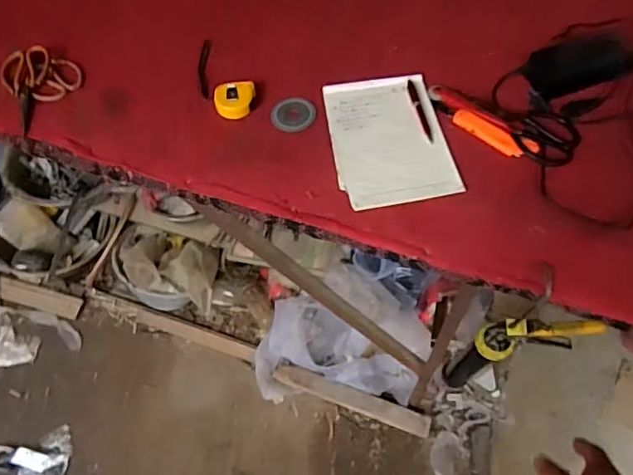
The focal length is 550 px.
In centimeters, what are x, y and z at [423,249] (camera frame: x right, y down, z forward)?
(16.0, 1.8, 81.9)

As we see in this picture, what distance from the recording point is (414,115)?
0.940 m

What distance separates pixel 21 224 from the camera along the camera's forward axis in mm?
1637

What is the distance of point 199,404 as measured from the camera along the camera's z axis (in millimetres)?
1531

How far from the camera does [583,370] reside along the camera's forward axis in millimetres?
1573

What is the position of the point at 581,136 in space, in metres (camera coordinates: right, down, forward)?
(0.438, -0.167, 0.910)

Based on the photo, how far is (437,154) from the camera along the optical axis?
892 mm

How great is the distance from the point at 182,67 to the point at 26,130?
11.91 inches

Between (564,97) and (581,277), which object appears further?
(564,97)

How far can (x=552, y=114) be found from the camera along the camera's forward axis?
939 mm

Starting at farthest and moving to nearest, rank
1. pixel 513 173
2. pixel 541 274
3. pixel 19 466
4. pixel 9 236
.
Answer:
pixel 9 236
pixel 19 466
pixel 513 173
pixel 541 274

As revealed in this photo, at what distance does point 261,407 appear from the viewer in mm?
1516

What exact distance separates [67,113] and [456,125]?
0.696m

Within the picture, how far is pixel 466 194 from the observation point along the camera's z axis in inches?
33.78

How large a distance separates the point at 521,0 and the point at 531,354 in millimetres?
966

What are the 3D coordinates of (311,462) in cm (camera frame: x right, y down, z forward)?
(-1.4, 59.7, 145.3)

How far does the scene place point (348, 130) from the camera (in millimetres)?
938

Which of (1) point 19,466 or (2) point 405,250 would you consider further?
(1) point 19,466

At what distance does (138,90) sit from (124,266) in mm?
556

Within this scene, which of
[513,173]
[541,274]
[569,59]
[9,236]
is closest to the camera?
[541,274]

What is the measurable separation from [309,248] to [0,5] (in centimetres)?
91.6

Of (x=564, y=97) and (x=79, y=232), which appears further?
(x=79, y=232)

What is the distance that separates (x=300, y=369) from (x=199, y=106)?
82.0cm
